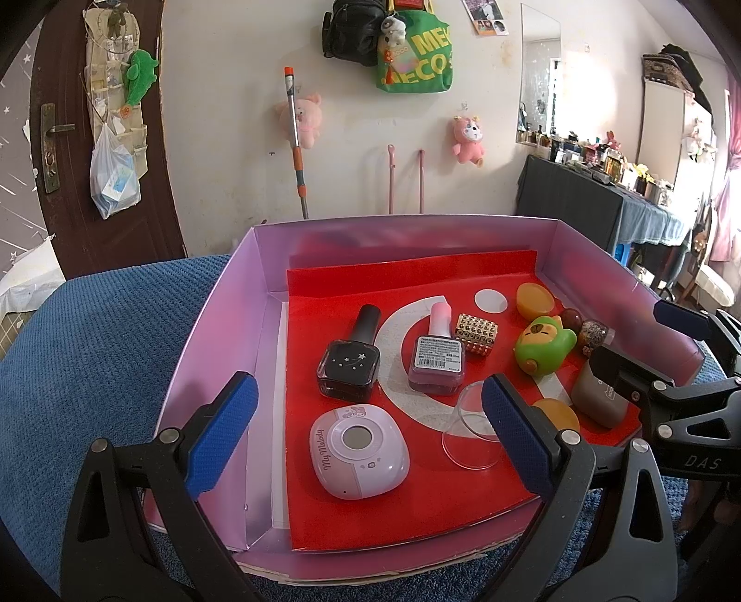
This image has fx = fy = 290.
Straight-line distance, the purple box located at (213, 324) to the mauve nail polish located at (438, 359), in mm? about 131 millimetres
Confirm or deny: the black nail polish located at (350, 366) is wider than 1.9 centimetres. yes
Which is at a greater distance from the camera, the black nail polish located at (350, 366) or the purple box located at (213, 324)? the black nail polish
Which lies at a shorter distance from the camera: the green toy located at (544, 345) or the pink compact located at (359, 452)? the pink compact
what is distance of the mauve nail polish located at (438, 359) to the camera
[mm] about 167 millimetres
